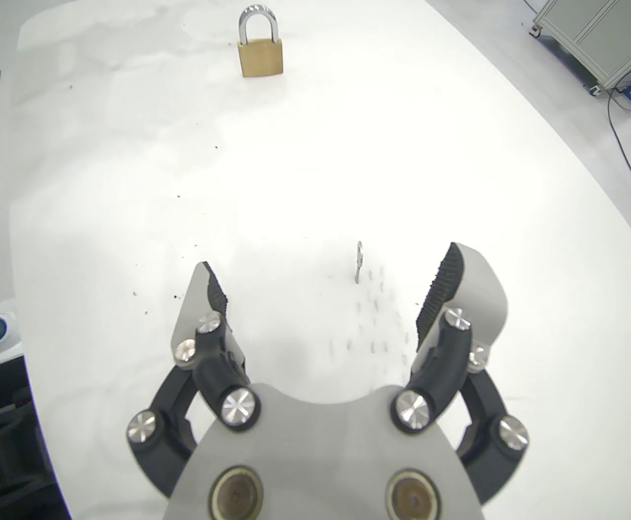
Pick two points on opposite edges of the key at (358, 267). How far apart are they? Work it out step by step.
Actual size: about 3.4 cm
Opposite edges: (357, 283), (361, 240)
Size in pixels = sqrt((361 - 357)^2 + (283 - 240)^2) = 43 px
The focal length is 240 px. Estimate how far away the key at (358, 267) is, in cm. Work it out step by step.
Distance from the camera = focal length * actual size / size in pixels = 240 * 3.4 / 43 = 19.0 cm
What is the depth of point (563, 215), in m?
0.231
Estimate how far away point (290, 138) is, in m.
0.228
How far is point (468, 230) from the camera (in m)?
0.209
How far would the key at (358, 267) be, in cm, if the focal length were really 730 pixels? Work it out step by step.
Distance from the camera = focal length * actual size / size in pixels = 730 * 3.4 / 43 = 57.7 cm
